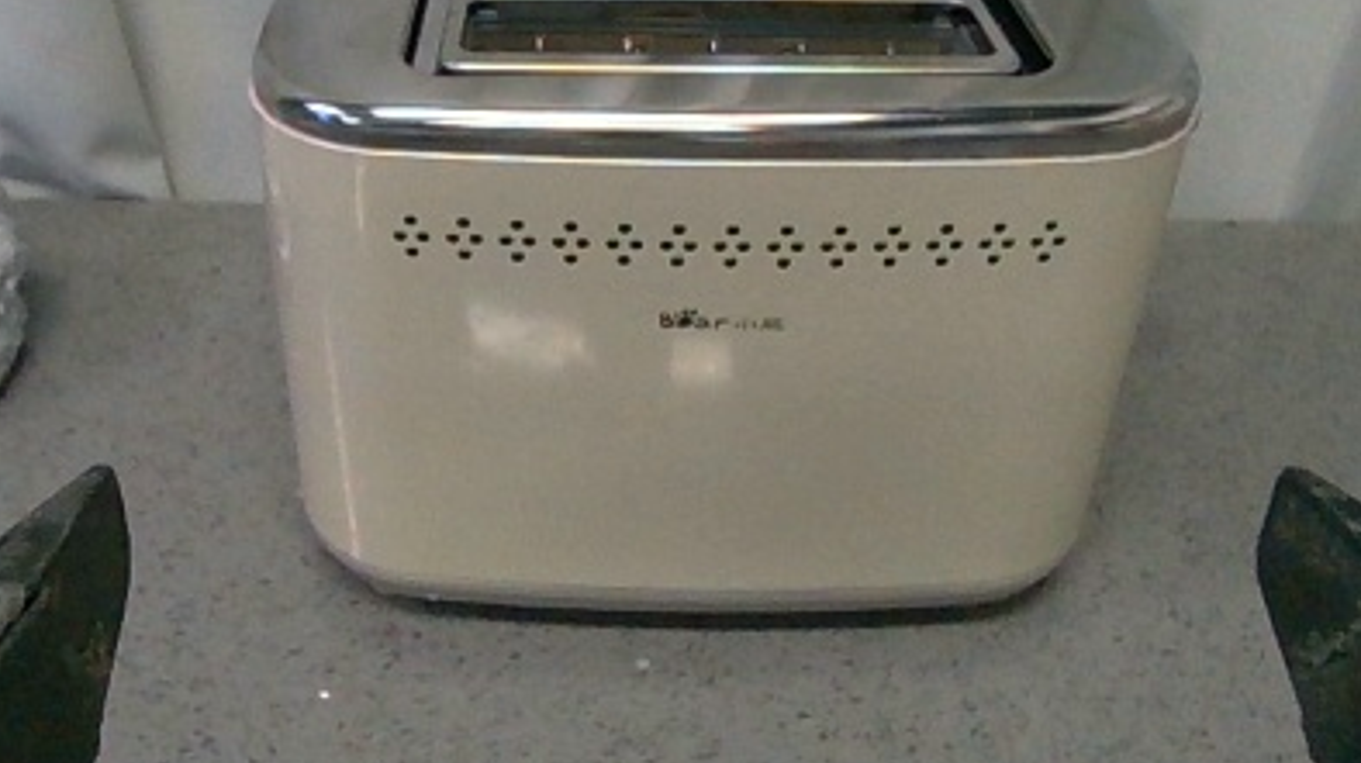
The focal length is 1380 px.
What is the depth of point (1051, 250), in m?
0.346
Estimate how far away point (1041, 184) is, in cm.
33.7
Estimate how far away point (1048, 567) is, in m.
0.413
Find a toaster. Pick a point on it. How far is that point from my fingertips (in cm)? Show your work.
Where the fingertips would meet: at (662, 504), depth ~ 10.0 cm
Toaster: at (716, 239), depth ~ 34.1 cm
Ahead = object depth - fingertip depth = 34.1 - 10.0 = 24.1 cm
Right of the fingertips ~ 3.2 cm
Down from the fingertips ~ -1.2 cm
Total distance = sqrt(ahead**2 + right**2 + down**2) = sqrt(24.1**2 + 3.2**2 + (-1.2)**2) = 24.3 cm
